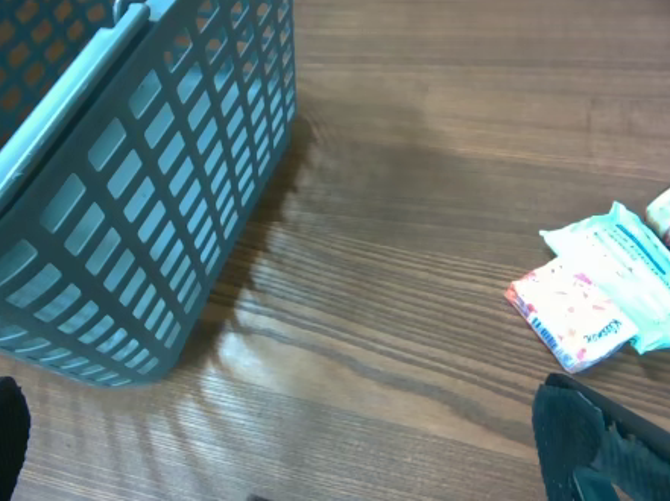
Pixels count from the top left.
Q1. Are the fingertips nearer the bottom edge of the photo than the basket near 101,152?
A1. yes

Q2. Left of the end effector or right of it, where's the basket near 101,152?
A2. left

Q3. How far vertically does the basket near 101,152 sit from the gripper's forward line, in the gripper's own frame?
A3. 0.3 cm up

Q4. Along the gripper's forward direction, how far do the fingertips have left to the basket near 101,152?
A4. 15.3 cm

